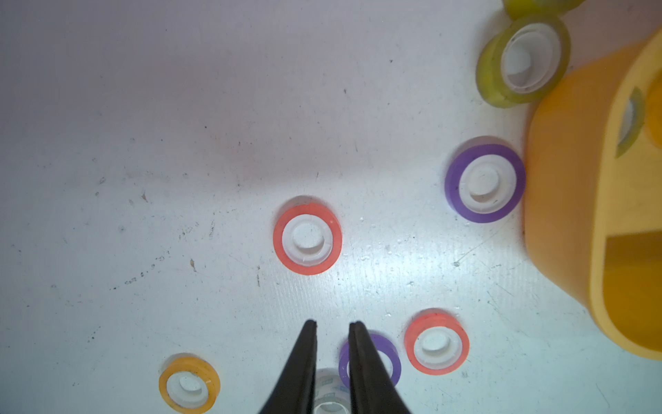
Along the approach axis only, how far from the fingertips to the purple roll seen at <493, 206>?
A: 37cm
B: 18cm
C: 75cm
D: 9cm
D: 9cm

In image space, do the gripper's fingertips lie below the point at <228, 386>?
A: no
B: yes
A: no

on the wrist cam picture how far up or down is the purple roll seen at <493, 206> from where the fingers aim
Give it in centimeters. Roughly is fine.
1cm up

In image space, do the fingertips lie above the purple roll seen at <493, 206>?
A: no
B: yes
A: no

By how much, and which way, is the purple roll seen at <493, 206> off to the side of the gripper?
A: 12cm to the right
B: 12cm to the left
A: 12cm to the right

